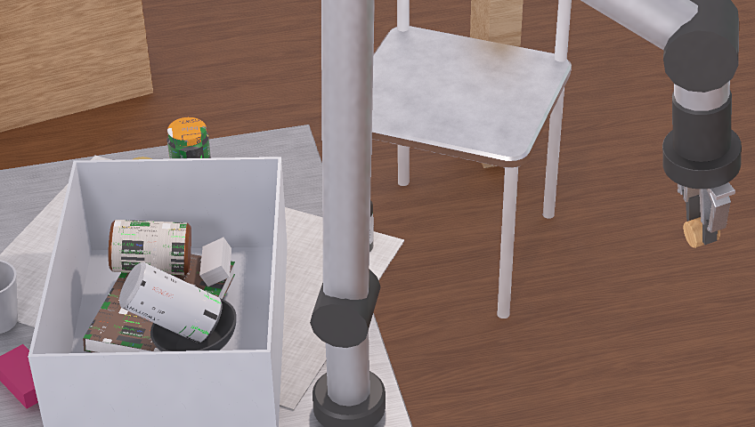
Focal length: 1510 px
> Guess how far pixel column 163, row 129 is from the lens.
4.01 m
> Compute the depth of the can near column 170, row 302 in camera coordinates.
1.96 m
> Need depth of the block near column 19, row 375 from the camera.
2.05 m
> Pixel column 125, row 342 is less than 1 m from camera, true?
no
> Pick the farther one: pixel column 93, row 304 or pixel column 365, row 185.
pixel column 93, row 304
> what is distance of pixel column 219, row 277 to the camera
2.12 m
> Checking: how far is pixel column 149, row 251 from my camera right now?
2.09 m
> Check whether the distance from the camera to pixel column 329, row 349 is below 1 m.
no
